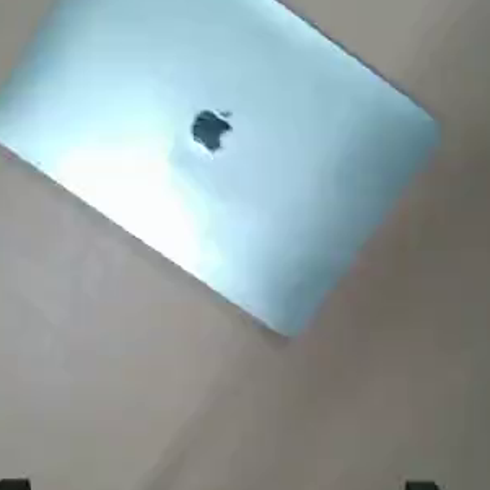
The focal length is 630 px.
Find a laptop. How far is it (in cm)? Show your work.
Position in the image: (171, 93)
Opposite edges: (51, 8), (372, 229)
Span in pixels = sqrt((372 - 51)^2 + (229 - 8)^2) = 390 px
Physical span ≈ 30.0 cm
Depth = focal length * physical span / span in pixels = 630 * 30.0 / 390 = 48.5 cm
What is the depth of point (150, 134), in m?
0.492
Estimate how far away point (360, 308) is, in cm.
52.1
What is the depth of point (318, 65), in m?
0.485
